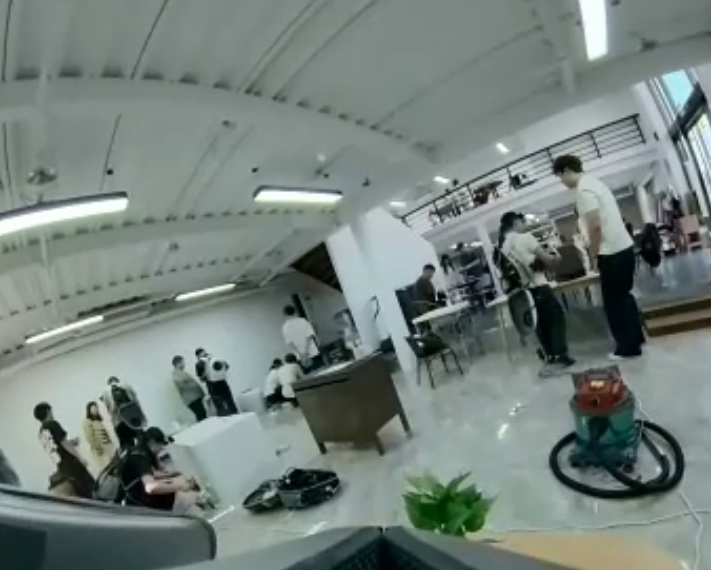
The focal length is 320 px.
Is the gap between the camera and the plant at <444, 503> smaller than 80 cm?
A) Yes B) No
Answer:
A) Yes
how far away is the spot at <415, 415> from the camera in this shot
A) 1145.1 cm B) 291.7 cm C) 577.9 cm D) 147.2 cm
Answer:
B) 291.7 cm
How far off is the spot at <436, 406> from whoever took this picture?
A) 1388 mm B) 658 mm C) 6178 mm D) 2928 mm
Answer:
D) 2928 mm
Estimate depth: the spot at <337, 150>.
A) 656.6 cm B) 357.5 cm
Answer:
B) 357.5 cm
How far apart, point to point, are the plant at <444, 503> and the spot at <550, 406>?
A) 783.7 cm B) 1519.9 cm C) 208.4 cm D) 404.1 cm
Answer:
C) 208.4 cm
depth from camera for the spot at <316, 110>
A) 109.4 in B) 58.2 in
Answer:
A) 109.4 in
